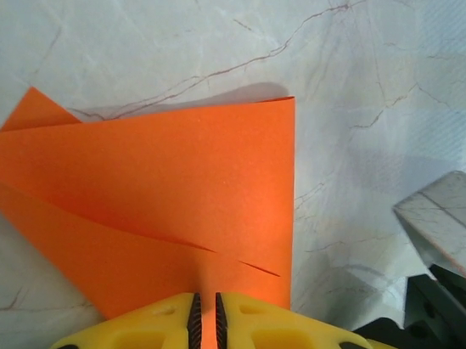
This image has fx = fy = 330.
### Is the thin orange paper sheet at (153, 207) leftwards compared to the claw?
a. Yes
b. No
a. Yes

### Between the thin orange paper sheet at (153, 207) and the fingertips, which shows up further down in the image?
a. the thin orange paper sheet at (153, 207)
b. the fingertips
b. the fingertips

